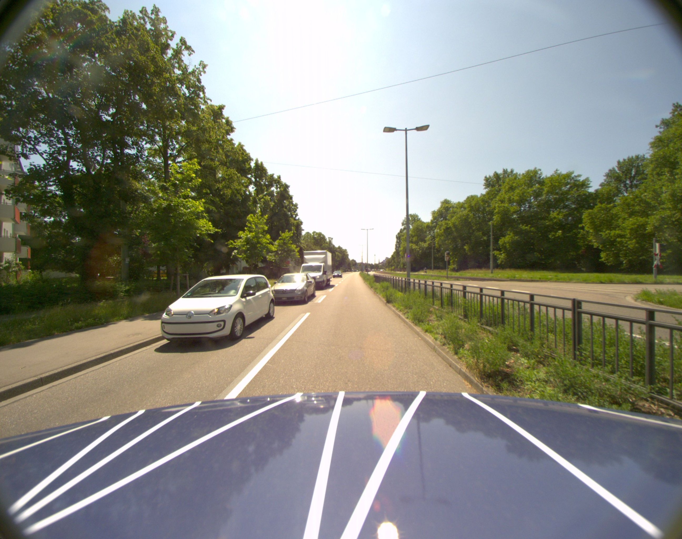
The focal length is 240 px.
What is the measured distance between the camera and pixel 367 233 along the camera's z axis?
1687 inches

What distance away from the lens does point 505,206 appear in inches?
2127

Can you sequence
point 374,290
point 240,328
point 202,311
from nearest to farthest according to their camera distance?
point 202,311 < point 240,328 < point 374,290

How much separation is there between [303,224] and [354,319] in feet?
123

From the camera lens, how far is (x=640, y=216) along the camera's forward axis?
34.3 meters

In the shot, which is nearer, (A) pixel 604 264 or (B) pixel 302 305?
(B) pixel 302 305

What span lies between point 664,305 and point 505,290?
7.82 m

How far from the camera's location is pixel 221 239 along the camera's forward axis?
25566 millimetres

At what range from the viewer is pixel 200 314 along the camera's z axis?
5080 millimetres

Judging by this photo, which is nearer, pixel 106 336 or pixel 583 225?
pixel 106 336

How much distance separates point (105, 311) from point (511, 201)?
68783 mm

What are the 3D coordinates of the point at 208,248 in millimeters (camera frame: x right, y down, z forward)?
(-13809, -2458, 24680)

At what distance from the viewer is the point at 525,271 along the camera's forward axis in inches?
1777

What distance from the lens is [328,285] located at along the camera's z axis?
2375 cm

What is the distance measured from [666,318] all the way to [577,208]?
64989 millimetres

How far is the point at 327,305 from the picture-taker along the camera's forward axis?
11.1 m

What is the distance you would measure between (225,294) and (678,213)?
47.2 meters

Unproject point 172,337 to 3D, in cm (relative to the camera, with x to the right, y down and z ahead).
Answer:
(-343, 131, 486)

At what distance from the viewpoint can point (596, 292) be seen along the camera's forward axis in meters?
14.1

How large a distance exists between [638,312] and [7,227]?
44.1 meters

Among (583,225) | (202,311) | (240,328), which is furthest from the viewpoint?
(583,225)

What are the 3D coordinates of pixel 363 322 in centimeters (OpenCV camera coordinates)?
(66, 156, 741)
